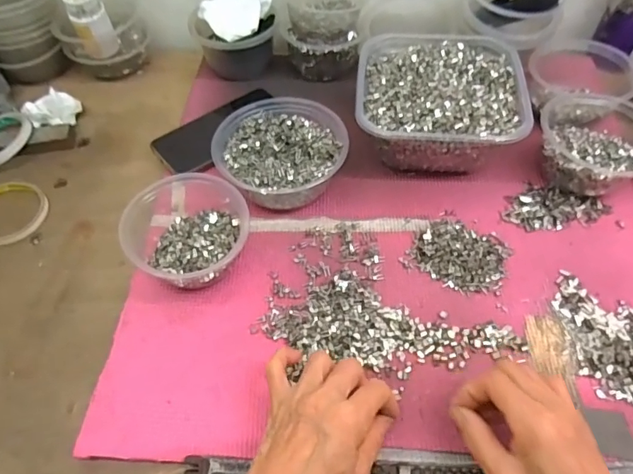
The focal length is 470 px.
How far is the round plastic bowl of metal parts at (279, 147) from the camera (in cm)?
50.5
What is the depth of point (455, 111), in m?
0.49
